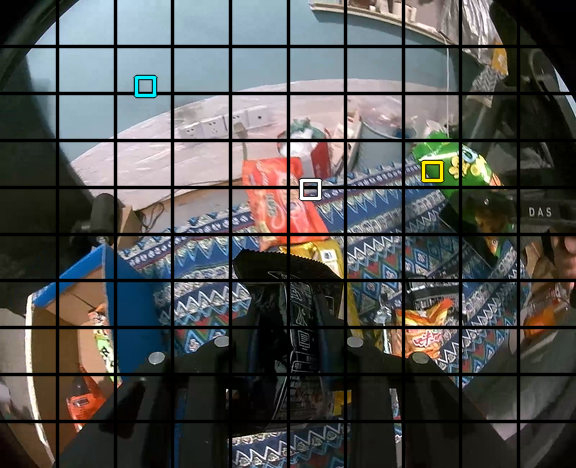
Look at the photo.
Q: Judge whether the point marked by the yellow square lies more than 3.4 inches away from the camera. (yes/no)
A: yes
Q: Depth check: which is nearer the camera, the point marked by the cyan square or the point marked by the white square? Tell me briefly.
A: Should be the point marked by the white square.
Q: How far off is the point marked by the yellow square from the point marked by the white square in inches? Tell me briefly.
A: Straight line: 8.6 inches.
